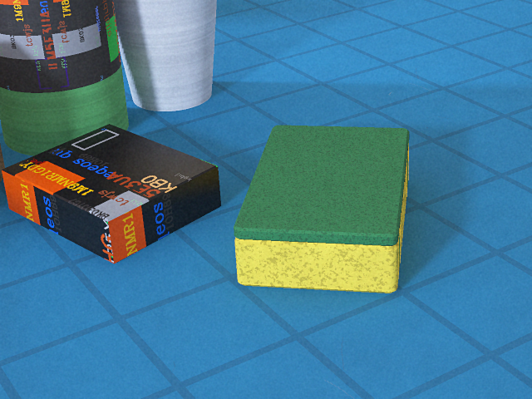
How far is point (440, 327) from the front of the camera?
417mm

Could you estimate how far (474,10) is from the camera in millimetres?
777

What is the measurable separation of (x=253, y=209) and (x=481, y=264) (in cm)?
10.7

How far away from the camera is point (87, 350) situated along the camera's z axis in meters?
0.415

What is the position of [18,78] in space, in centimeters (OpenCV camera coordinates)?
(-13.9, -6.8, 56.1)

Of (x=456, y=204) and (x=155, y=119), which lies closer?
(x=456, y=204)

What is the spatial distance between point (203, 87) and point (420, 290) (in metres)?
0.248

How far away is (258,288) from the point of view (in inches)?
17.70

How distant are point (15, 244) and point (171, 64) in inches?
6.76

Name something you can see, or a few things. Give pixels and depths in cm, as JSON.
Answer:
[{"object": "box", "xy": [112, 190], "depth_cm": 48.7}]

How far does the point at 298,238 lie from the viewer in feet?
1.421

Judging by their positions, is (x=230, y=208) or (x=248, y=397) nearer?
(x=248, y=397)

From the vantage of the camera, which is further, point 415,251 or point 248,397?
point 415,251

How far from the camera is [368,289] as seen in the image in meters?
0.440

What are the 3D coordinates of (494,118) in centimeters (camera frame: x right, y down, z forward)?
(13.6, -4.8, 59.8)

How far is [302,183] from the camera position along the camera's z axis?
470 millimetres

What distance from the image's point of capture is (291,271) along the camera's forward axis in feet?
1.450

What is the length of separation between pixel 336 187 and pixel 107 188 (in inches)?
4.44
